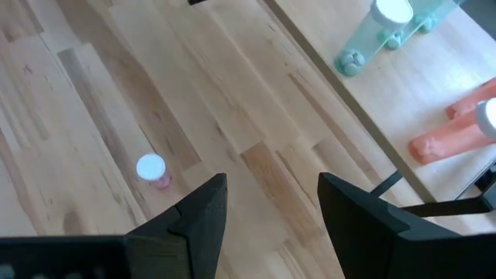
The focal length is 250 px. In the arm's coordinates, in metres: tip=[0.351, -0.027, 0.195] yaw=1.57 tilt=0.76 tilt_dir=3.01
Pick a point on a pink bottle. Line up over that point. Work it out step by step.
Pink bottle: at (467, 132)
Where the gripper would land: (240, 221)
Error right in the image ≈ 0.128 m
Error up in the image ≈ 0.040 m
Image right, in the arm's axes = (cos(yaw), sin(yaw)) = (cos(1.57), sin(1.57)) = (0.001, 1.000)
Image up, in the arm's axes = (-sin(yaw), cos(yaw)) = (-1.000, 0.001)
Move = error right * image right + error up * image up = 0.128 * (0.001, 1.000) + 0.040 * (-1.000, 0.001) = (-0.040, 0.128) m
New position = tip + move = (0.351, -0.027) + (-0.040, 0.128) = (0.311, 0.101) m
Distance to move = sqrt((-0.040)^2 + 0.128^2) = 0.134 m
Lined up before moving (within 0.02 m)? 0.134 >= 0.02, so no
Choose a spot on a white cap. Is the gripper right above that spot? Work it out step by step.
White cap: at (150, 166)
Where the gripper would land: (240, 221)
Error right in the image ≈ -0.094 m
Error up in the image ≈ 0.044 m
Image right, in the arm's axes = (cos(yaw), sin(yaw)) = (cos(1.57), sin(1.57)) = (0.001, 1.000)
Image up, in the arm's axes = (-sin(yaw), cos(yaw)) = (-1.000, 0.001)
Move = error right * image right + error up * image up = -0.094 * (0.001, 1.000) + 0.044 * (-1.000, 0.001) = (-0.044, -0.094) m
New position = tip + move = (0.351, -0.027) + (-0.044, -0.094) = (0.307, -0.121) m
Distance to move = sqrt((-0.044)^2 + (-0.094)^2) = 0.104 m
Lined up (within 0.02 m)? 0.104 >= 0.02, so no
